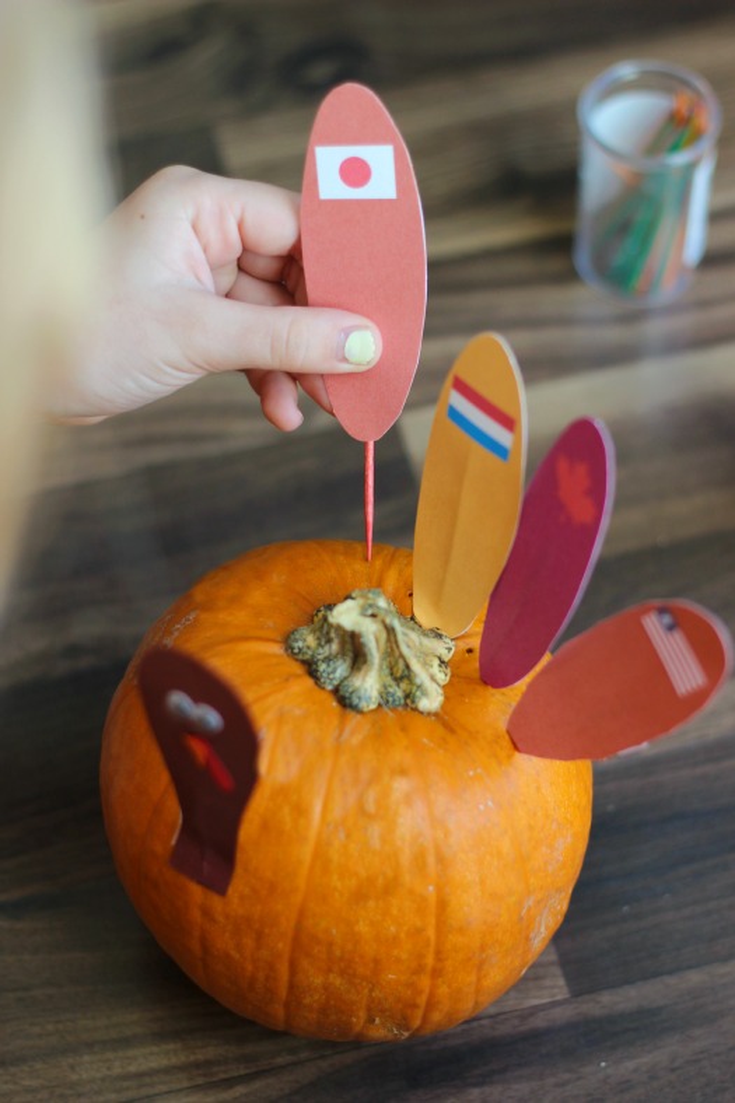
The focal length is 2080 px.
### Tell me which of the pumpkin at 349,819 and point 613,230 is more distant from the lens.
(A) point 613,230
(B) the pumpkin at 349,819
A

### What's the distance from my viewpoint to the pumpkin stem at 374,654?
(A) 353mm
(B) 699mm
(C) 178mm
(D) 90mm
B

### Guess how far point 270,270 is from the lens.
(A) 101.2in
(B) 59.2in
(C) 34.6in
C

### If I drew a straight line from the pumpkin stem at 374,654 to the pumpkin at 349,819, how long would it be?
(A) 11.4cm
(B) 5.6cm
B

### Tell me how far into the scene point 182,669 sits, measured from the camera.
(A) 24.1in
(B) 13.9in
A

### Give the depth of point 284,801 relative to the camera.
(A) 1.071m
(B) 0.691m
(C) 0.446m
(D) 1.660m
B

